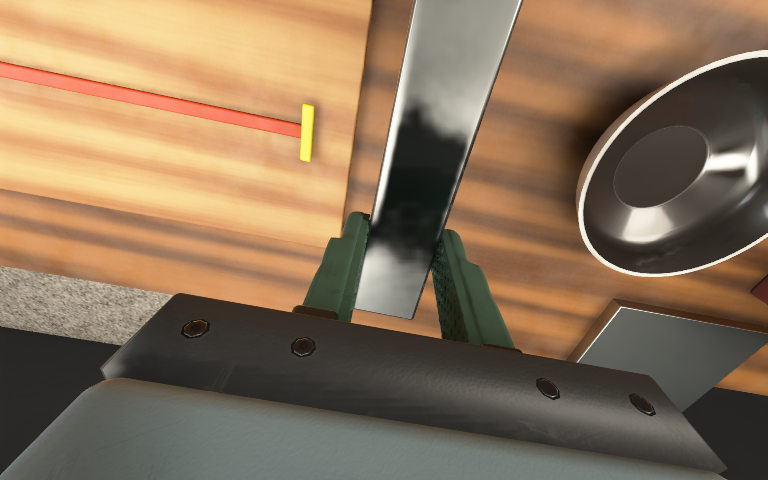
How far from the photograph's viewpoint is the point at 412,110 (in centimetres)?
11.2

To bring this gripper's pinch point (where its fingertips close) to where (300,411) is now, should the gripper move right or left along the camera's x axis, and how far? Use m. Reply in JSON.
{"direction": "left", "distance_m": 0.022}

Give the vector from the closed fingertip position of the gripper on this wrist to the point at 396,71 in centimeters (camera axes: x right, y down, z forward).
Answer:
(0.2, -13.9, 9.3)

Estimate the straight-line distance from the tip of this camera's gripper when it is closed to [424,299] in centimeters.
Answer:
23.1

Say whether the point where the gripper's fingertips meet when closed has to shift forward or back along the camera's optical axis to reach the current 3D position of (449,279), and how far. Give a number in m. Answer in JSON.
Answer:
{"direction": "back", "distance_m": 0.037}

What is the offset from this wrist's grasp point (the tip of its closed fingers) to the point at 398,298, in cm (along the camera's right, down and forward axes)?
(-0.1, 3.3, 0.5)

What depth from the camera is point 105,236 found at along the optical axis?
1.114 ft

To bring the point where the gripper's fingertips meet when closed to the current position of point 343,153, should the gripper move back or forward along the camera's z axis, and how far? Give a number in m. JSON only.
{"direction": "forward", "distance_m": 0.119}

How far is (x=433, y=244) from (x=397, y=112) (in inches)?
2.39

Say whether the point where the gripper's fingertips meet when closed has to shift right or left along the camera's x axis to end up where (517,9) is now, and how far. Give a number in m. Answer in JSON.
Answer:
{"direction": "right", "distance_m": 0.034}

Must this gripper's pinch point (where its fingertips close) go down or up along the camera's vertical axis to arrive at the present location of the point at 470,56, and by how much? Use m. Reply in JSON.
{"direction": "up", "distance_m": 0.062}

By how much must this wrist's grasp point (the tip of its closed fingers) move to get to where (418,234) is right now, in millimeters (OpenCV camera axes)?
(7, -1, -15)

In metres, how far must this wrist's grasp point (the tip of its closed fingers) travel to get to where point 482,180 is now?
0.172

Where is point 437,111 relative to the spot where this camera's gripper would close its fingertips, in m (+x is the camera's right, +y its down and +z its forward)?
(0.011, -0.047, -0.041)

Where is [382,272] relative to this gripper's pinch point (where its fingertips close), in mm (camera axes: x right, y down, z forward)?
(-10, 18, -3)

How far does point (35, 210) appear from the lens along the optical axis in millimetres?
326

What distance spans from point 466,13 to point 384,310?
0.133m

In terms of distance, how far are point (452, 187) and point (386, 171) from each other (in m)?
0.029

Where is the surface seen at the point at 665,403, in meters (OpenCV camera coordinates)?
(0.060, 0.035, 0.063)

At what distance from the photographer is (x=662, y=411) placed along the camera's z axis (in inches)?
2.40
